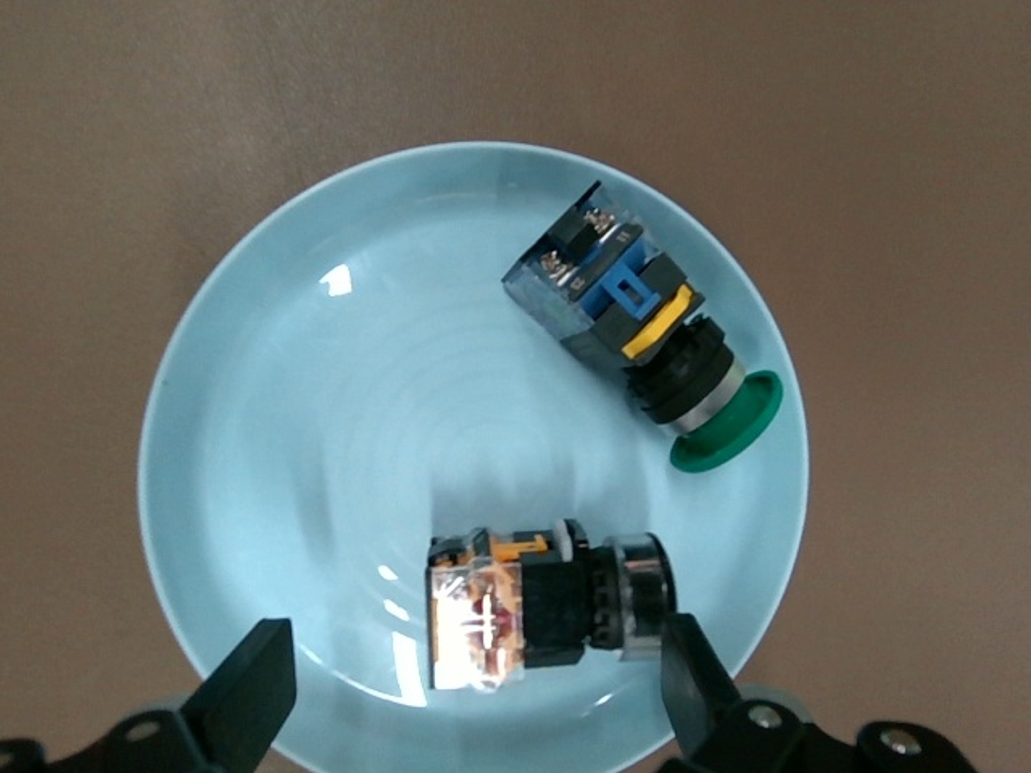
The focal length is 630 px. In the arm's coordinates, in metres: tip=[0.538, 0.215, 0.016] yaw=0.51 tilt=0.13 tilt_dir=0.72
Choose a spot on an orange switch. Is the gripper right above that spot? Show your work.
Orange switch: pixel (524, 604)
Going straight down, the gripper lands at: (481, 629)
Offset right in the image ≈ 0.011 m
Offset up in the image ≈ 0.008 m
Image right, in the arm's axes = (cos(yaw), sin(yaw)) = (cos(0.51), sin(0.51)) = (0.873, 0.488)
Image up, in the arm's axes = (-sin(yaw), cos(yaw)) = (-0.488, 0.873)
Move = offset right × image right + offset up × image up = 0.011 × (0.873, 0.488) + 0.008 × (-0.488, 0.873) = (0.006, 0.012) m
Goal = tip + move = (0.538, 0.215) + (0.006, 0.012) = (0.544, 0.227) m
Length of the move = √(0.006² + 0.012²) = 0.013 m
Lined up (within 0.02 m)? 0.013 < 0.02, so yes
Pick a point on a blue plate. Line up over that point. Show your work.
Blue plate: pixel (290, 435)
Going straight down, the gripper lands at: (481, 629)
Offset right in the image ≈ -0.052 m
Offset up in the image ≈ 0.051 m
Image right, in the arm's axes = (cos(yaw), sin(yaw)) = (cos(0.51), sin(0.51)) = (0.873, 0.488)
Image up, in the arm's axes = (-sin(yaw), cos(yaw)) = (-0.488, 0.873)
Move = offset right × image right + offset up × image up = -0.052 × (0.873, 0.488) + 0.051 × (-0.488, 0.873) = (-0.070, 0.019) m
Goal = tip + move = (0.538, 0.215) + (-0.070, 0.019) = (0.468, 0.234) m
Length of the move = √((-0.070)² + 0.019²) = 0.073 m
Lined up before the move (within 0.02 m)? 0.073 ≥ 0.02, so no
